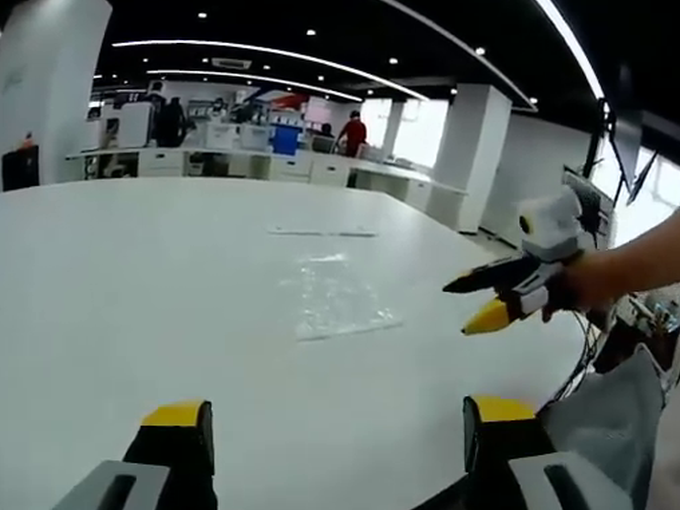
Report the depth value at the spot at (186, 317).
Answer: 12.3 in
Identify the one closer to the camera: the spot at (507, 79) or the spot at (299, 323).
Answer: the spot at (299, 323)
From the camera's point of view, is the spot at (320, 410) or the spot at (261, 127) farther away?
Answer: the spot at (261, 127)
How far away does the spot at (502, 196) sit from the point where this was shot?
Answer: 176.6 in
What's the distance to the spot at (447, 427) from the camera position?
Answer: 9.5 in
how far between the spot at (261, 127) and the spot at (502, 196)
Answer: 165.6 in
